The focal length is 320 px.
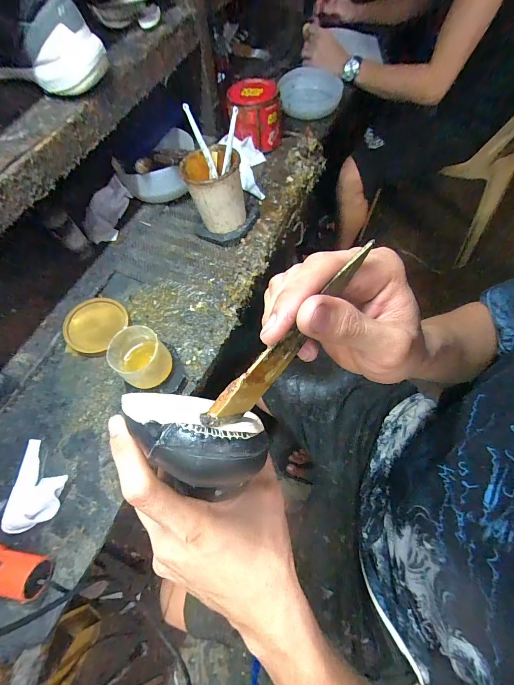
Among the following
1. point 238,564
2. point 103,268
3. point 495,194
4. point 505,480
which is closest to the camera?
point 238,564

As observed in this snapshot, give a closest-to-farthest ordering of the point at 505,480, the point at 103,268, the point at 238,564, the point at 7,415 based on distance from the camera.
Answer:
the point at 238,564, the point at 505,480, the point at 7,415, the point at 103,268

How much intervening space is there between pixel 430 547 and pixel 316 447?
0.738 feet

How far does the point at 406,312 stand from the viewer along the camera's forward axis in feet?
0.623

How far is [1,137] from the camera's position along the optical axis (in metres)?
0.407

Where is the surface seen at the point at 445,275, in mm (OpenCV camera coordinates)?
(827, -291, 1383)

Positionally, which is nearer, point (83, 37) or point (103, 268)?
point (83, 37)

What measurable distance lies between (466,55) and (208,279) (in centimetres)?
81.3

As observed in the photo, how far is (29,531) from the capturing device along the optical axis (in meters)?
0.385

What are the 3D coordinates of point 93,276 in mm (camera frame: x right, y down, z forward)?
(-278, -110, 561)

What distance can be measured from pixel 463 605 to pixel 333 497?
233 millimetres

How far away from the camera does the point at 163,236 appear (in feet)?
1.946

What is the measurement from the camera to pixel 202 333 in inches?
19.66

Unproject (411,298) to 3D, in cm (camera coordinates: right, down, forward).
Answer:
(9.3, -2.6, 19.0)

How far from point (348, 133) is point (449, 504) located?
90.0cm

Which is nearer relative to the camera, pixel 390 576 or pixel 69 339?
pixel 390 576

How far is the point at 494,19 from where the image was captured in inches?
27.83

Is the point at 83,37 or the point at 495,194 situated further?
the point at 495,194

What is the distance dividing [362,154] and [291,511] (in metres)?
0.915

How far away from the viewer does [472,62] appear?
2.537 feet

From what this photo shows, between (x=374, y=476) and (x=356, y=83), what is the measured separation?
937 millimetres

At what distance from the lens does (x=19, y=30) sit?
391mm

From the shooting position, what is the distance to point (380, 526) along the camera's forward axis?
16.07 inches
